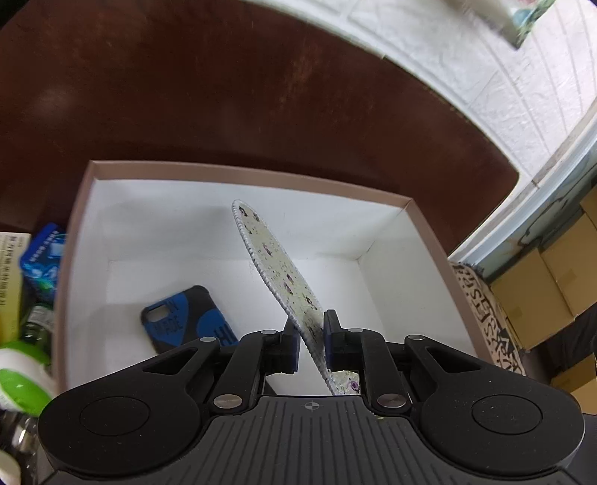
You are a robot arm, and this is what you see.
i need the depth for the spot at pixel x=356, y=83
Measure in metres.
0.170
Between the open white box at pixel x=418, y=224 and the spot at pixel x=365, y=115, which is nearer the lens?
spot at pixel x=365, y=115
how far the spot at pixel x=391, y=76 from the blue-and-black phone case at pixel x=187, y=319
Measure in metres.
0.253
Which of these two is further from the camera: the spot at pixel x=149, y=263, the spot at pixel x=284, y=97?
spot at pixel x=149, y=263
Does the camera see the spot at pixel x=324, y=130 from a shorter distance than the spot at pixel x=389, y=314? Yes or no?
yes
How far from the camera would you say the blue-and-black phone case at pixel x=187, y=319 is in metres?
0.216
What's the depth to the spot at pixel x=391, y=76 in metres?
0.170
